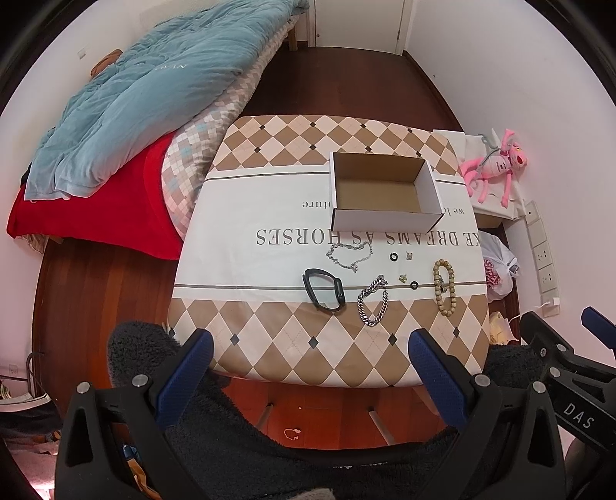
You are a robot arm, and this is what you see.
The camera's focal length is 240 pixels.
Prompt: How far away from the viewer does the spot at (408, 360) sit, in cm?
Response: approx. 32.5 cm

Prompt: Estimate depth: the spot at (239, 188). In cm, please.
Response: approx. 43.9 cm

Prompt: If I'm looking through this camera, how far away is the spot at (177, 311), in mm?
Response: approx. 356 mm

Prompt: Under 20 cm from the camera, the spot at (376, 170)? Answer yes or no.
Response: no

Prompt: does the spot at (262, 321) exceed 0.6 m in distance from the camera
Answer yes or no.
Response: no

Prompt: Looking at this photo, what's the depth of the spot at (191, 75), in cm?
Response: approx. 40.6 cm

